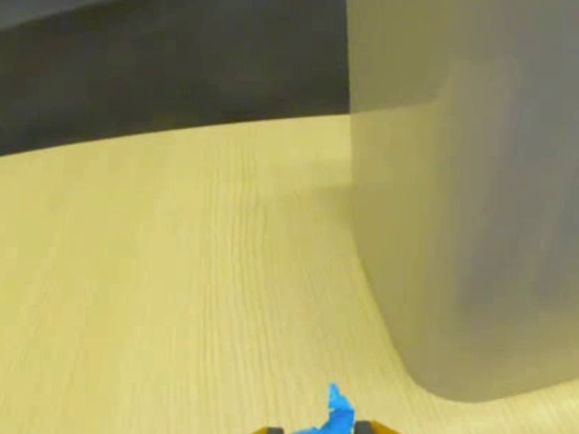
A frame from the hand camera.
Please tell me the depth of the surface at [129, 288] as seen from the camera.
approximately 30.8 centimeters
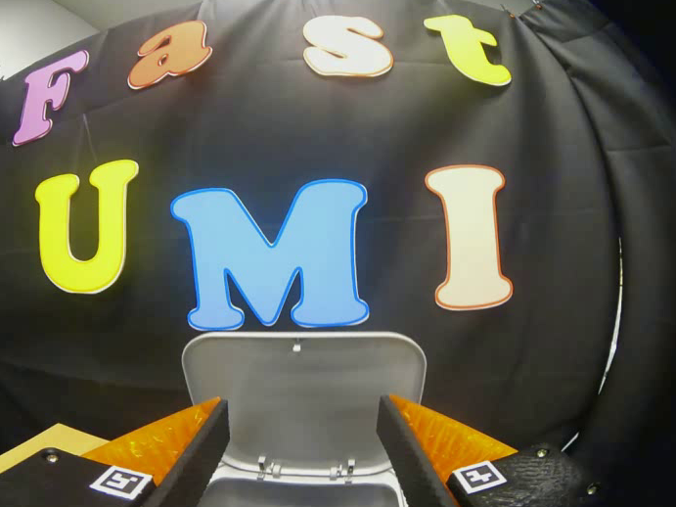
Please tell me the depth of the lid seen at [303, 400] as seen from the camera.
approximately 22.2 centimeters
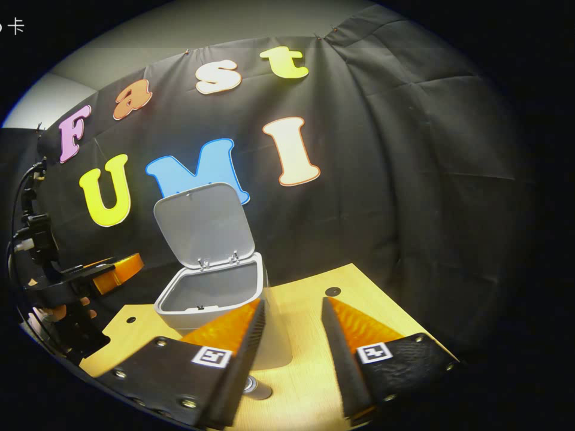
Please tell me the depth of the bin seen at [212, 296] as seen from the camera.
approximately 41.7 centimeters
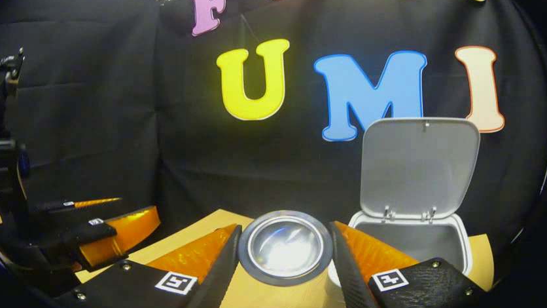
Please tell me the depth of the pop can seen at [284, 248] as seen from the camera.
approximately 12.1 centimeters
